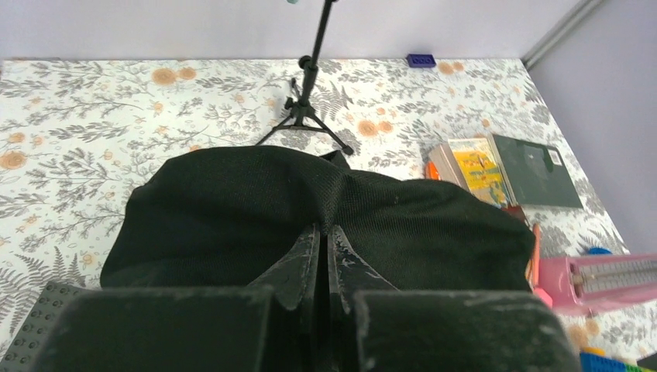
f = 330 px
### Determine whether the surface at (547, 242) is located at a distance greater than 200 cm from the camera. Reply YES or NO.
NO

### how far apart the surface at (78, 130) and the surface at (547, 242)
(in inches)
33.8 in

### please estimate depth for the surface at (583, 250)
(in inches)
26.1 in

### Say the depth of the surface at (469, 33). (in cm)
74.4 cm

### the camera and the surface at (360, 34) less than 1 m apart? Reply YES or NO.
YES

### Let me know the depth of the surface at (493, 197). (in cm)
59.6 cm

